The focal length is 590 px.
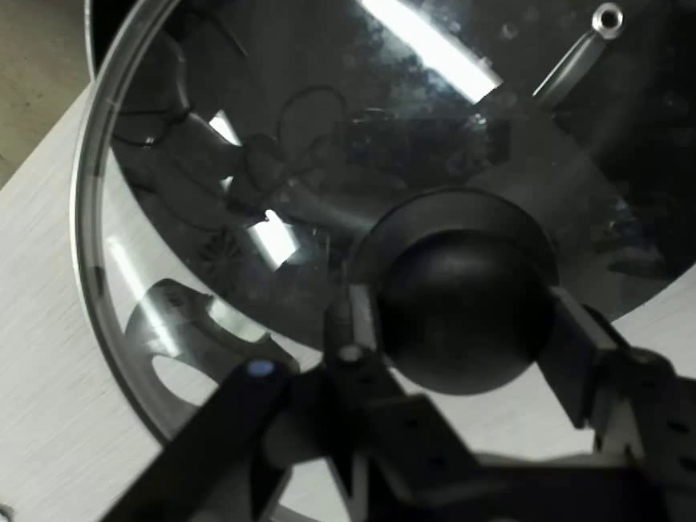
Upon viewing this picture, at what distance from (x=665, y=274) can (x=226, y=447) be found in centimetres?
15.8

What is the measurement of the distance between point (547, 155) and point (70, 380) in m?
0.37

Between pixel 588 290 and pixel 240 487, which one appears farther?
pixel 588 290

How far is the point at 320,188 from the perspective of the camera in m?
0.19

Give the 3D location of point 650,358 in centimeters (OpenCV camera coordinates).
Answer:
(6.5, 2.1, 12.6)

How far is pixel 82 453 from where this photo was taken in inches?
17.82

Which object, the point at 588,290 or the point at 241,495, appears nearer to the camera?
the point at 241,495

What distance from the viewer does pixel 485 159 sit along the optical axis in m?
0.18

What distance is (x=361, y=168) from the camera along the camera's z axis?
0.610 ft

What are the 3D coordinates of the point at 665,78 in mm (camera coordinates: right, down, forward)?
(94, -54, 174)

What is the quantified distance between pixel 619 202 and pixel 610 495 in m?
0.12

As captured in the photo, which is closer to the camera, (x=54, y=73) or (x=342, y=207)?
(x=342, y=207)

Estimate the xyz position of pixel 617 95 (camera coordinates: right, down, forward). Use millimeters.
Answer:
(81, -50, 176)

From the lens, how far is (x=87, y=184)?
18.8 cm

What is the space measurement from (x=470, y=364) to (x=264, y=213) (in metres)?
0.09

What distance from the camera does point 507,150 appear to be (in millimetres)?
182

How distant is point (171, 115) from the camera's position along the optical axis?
18.9cm

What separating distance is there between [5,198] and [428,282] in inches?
12.65

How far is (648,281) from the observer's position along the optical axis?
7.57 inches

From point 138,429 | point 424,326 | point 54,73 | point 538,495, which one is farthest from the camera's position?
point 54,73

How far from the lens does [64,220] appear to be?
364 mm

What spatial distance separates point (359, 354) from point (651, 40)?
12.8 cm

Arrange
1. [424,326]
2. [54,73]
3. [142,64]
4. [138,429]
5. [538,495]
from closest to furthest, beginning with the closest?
1. [538,495]
2. [424,326]
3. [142,64]
4. [138,429]
5. [54,73]
